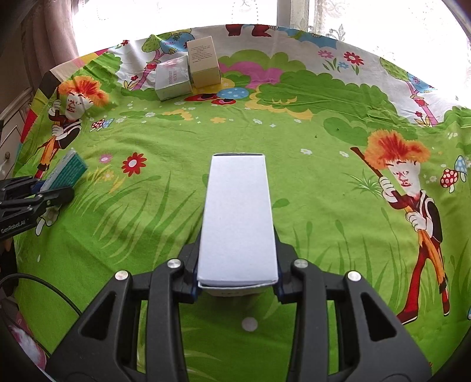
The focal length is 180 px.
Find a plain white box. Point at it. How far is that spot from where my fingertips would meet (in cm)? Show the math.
Where the fingertips would meet: at (239, 232), depth ≈ 12.9 cm
Plain white box: at (238, 212), depth ≈ 9.3 cm
Ahead = object depth - fingertip depth = 9.3 - 12.9 = -3.6 cm
Right of the fingertips ≈ -0.1 cm
Down from the fingertips ≈ -2.2 cm
Straight-line distance = √(ahead² + right² + down²) = √((-3.6)² + (-0.1)² + (-2.2)²) = 4.2 cm
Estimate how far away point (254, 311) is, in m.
0.092
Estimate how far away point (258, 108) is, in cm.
25.4
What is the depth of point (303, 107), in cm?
25.0
